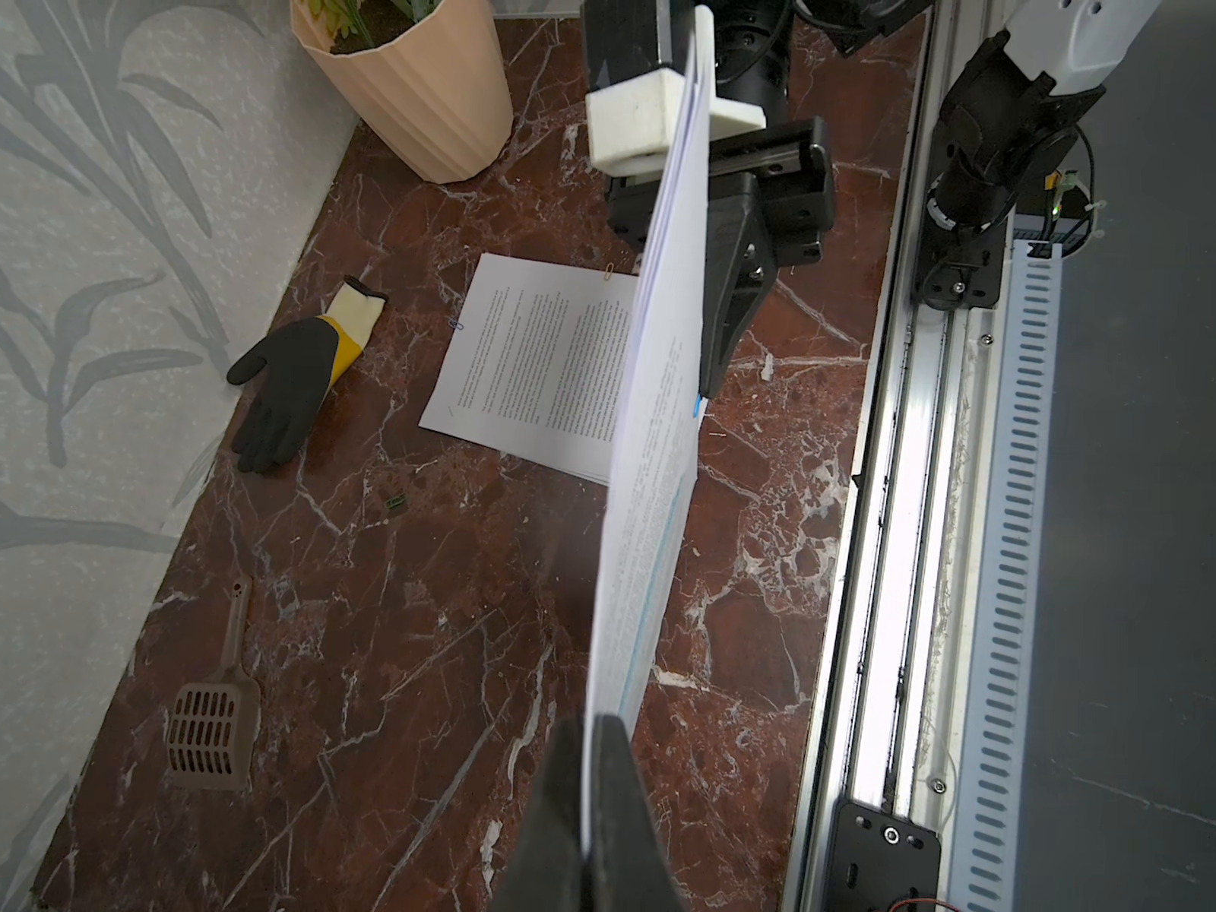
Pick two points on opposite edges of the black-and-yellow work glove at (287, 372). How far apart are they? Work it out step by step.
Real size: about 23.9 cm
Opposite edges: (236, 452), (349, 276)
Apparent size = sqrt((349 - 236)^2 + (452 - 276)^2) = 209 px
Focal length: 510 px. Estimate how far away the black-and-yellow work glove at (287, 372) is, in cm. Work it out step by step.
Depth = focal length * real size / apparent size = 510 * 23.9 / 209 = 58.3 cm
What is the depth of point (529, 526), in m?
0.516
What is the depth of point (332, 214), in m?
0.694
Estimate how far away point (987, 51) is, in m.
0.377
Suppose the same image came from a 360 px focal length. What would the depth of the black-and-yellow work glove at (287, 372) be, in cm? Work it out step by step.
Depth = focal length * real size / apparent size = 360 * 23.9 / 209 = 41.2 cm
